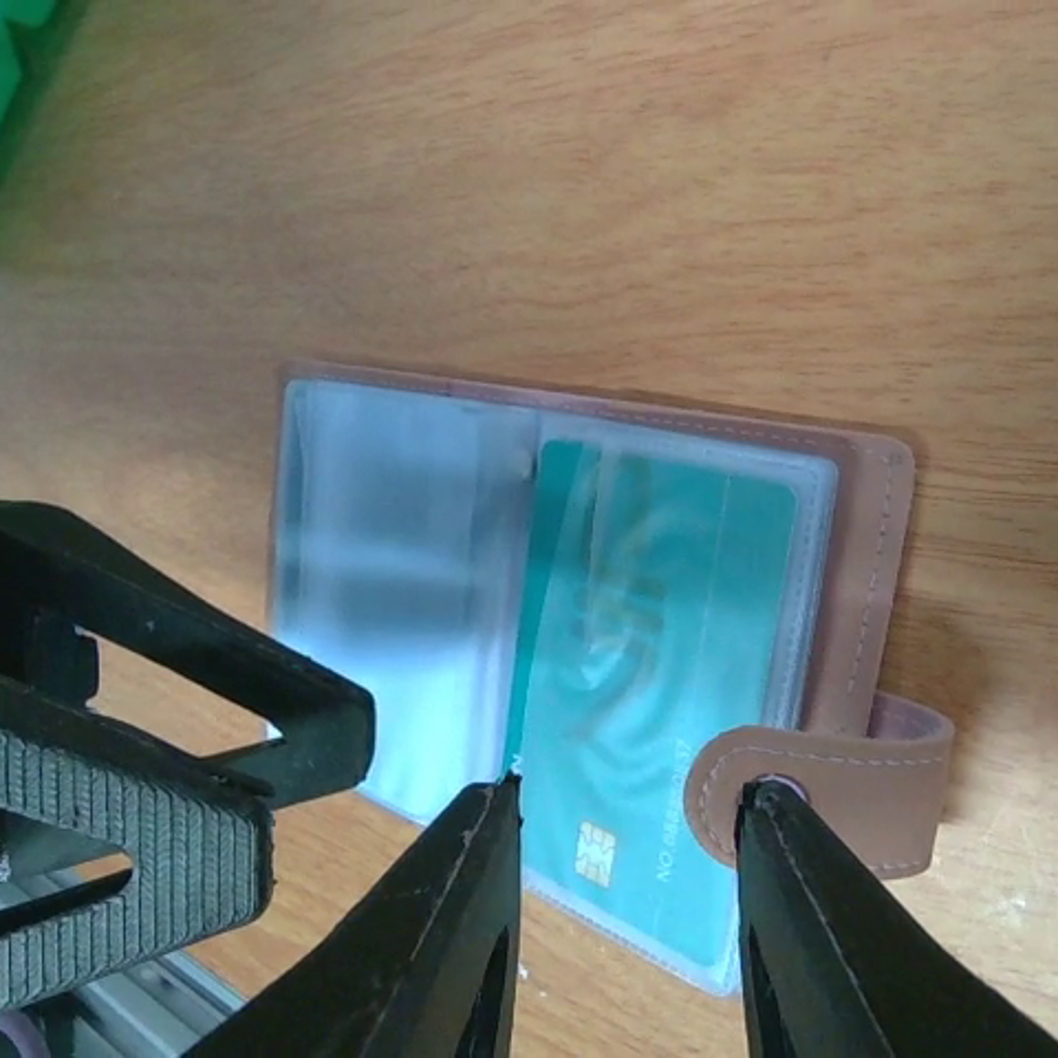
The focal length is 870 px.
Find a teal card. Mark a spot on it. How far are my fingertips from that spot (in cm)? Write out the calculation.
Where the fingertips would meet: pixel (627, 829), depth ≈ 9.5 cm
Teal card: pixel (660, 556), depth ≈ 15.5 cm
Forward = object depth - fingertip depth = 15.5 - 9.5 = 6.0 cm
Right of the fingertips ≈ 0.6 cm
Down from the fingertips ≈ -2.8 cm
Straight-line distance = sqrt(forward^2 + right^2 + down^2) = sqrt(6.0^2 + 0.6^2 + (-2.8)^2) = 6.6 cm
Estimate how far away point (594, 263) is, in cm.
16.8
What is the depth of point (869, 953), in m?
0.06
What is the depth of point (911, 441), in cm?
13.7
